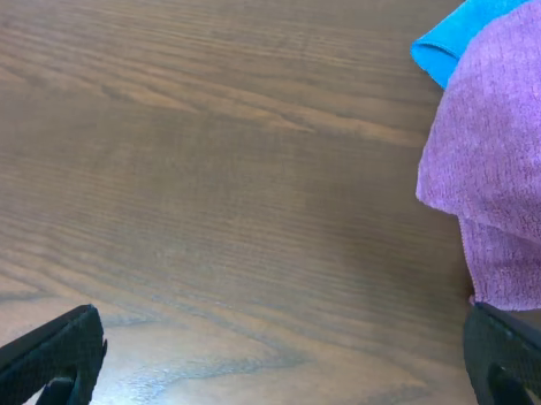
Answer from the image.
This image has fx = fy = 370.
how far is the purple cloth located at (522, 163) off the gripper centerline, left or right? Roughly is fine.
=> Probably 17 cm to the right.
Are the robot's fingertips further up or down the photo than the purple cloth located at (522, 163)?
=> The robot's fingertips are further down in the photo.
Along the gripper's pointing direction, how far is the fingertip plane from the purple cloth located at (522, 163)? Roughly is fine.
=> I'd say 17 cm.
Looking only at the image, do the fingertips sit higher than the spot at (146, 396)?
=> Yes.
